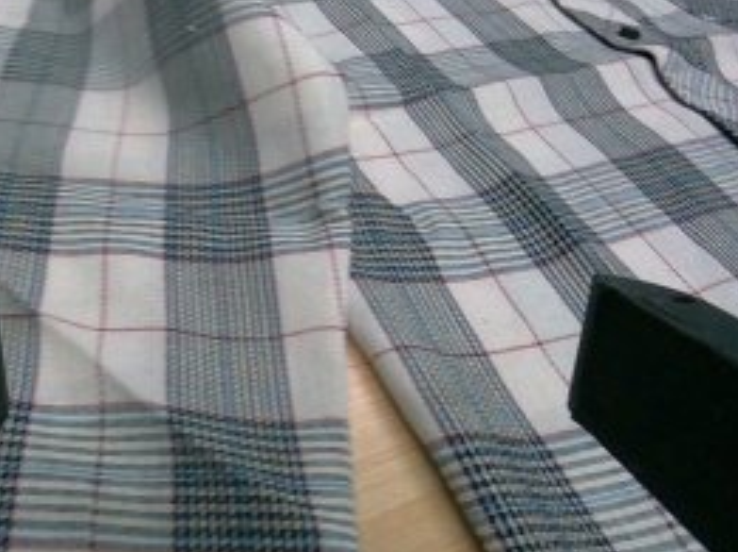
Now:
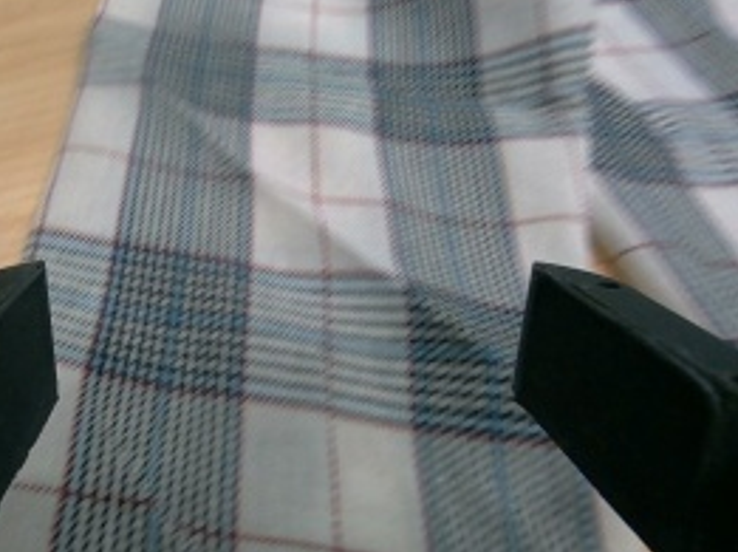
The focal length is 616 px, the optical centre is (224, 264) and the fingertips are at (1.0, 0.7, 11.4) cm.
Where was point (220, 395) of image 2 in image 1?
out of view
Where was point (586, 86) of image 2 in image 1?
[350, 198]
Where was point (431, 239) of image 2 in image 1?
[202, 361]
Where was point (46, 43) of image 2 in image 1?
out of view
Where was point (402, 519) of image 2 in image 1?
out of view
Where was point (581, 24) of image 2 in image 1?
[337, 146]
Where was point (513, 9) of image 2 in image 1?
[283, 134]
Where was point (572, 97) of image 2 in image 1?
[335, 212]
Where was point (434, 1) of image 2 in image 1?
[221, 125]
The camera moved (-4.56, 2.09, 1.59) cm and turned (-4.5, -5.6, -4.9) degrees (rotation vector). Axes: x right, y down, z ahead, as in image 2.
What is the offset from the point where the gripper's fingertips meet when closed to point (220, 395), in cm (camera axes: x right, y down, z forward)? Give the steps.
In image 1: out of view, so can't triangulate
Depth: about 13.8 cm
Right of the camera = (x - centre x) * depth / focal length = (220 - 224) * 13.8 / 616 = -0.1 cm
Down from the camera = (y - centre y) * depth / focal length = (395 - 264) * 13.8 / 616 = 2.9 cm
Offset = (right, down, depth) - fingertips = (-0.1, 2.9, 13.8) - (1.0, 0.7, 11.4) = (-1.1, 2.2, 2.4) cm
Would closing now pinch that exact spot? no
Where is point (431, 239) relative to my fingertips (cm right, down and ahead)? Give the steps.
In image 1: (202, 361)
Lens distortion: small
With the camera's turn undone = (202, 361) rotated by (4.5, 5.6, 4.9) degrees = (256, 312)
Parallax in x = 256 - 431 = -175 px
Pixels from centre = 256 - 224 = 32 px
Depth = (focal length * move right - pixels from centre * move ahead) / parallax = (616 * (-4.56) - 32 * 1.59) / (-175) = (-2808.96 - 50.88) / (-175) = -2859.84 / (-175) = 16.3 cm
Right of the camera = (x - centre x) * depth / focal length = (431 - 224) * 16.3 / 616 = 5.5 cm
Down from the camera = (y - centre y) * depth / focal length = (239 - 264) * 16.3 / 616 = -0.7 cm
Offset = (right, down, depth) - fingertips = (5.5, -0.7, 16.3) - (1.0, 0.7, 11.4) = (4.5, -1.4, 4.9) cm
Would closing now pinch that exact spot? no
